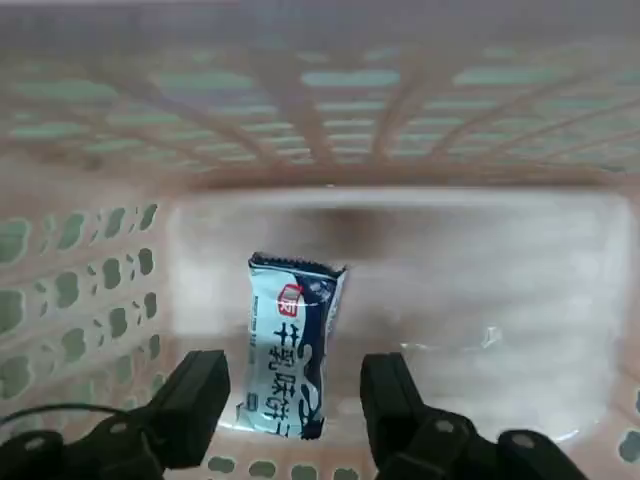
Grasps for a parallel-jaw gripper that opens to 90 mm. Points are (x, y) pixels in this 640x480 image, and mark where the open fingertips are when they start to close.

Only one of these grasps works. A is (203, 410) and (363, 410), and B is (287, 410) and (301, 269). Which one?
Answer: A

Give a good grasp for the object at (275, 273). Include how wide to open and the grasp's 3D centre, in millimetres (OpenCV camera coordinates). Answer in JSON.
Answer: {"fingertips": [[232, 335], [349, 352]], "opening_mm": 63, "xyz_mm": [-17, 53, 204]}

